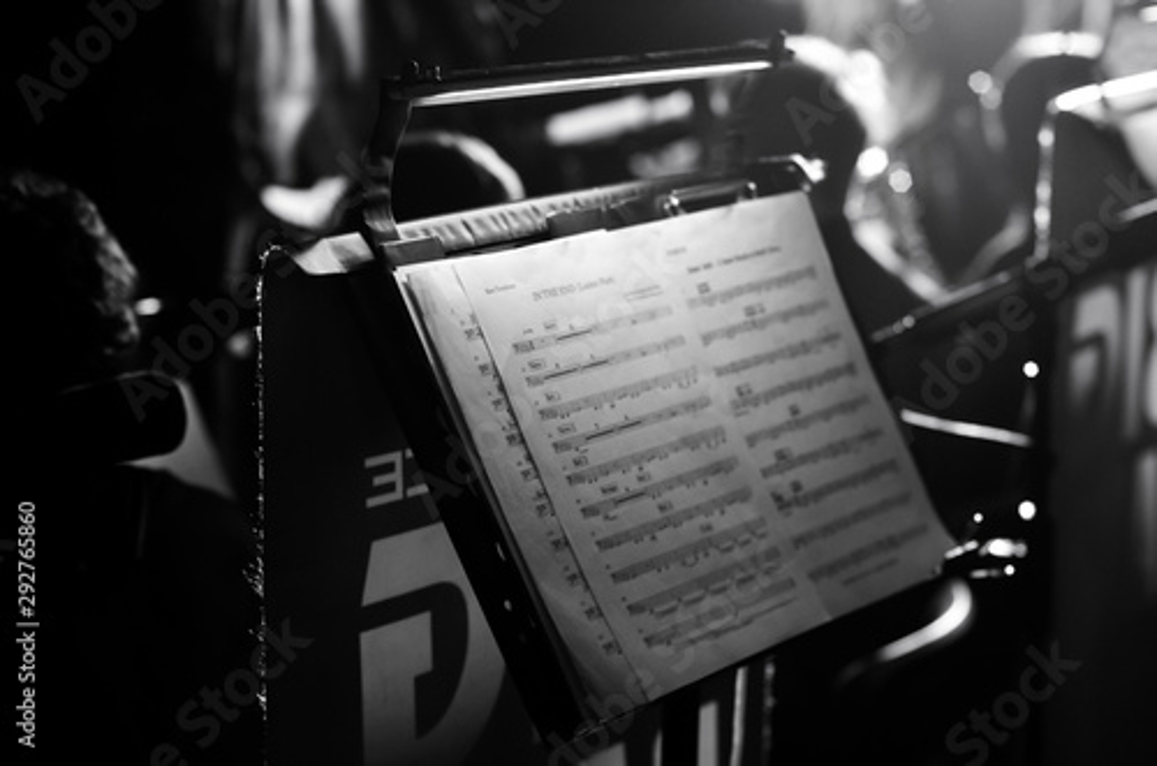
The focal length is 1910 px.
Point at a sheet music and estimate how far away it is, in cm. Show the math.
Position in the image: (704, 431)
Endpoints: (579, 241), (824, 616)
Span in the image = sqrt((824 - 579)^2 + (616 - 241)^2) = 448 px
True span ≈ 28.0 cm
Distance from the camera = focal length * true span / span in the image = 1910 * 28.0 / 448 = 119.4 cm
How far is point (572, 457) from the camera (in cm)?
113.3
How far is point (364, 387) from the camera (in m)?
1.21
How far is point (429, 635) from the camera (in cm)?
127.1
